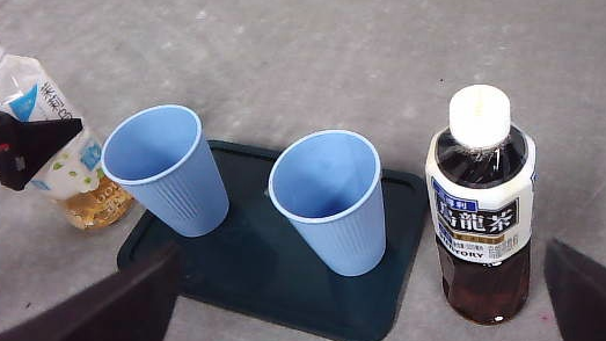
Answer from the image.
If the image were wrongly displayed as its mirror image, which way would one look from the cups to find the pale bottle at pixel (64, 171), right or left?
Answer: Right
Which object has less sideways clearance from the picture's left border, the cups or the pale bottle at pixel (64, 171)?
Answer: The pale bottle
